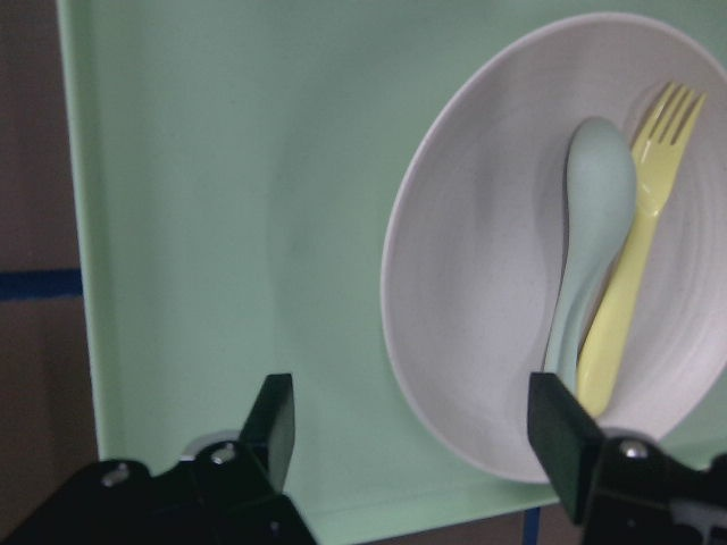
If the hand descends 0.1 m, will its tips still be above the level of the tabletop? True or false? False.
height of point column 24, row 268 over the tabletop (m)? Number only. 0.000
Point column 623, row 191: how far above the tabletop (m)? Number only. 0.021
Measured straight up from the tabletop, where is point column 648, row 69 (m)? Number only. 0.018
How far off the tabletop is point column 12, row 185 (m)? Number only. 0.000
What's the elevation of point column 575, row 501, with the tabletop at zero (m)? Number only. 0.116
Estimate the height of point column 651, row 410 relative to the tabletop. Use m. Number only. 0.020
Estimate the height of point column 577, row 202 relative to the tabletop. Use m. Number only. 0.015
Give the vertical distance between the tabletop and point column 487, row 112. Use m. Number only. 0.017
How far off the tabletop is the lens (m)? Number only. 0.199
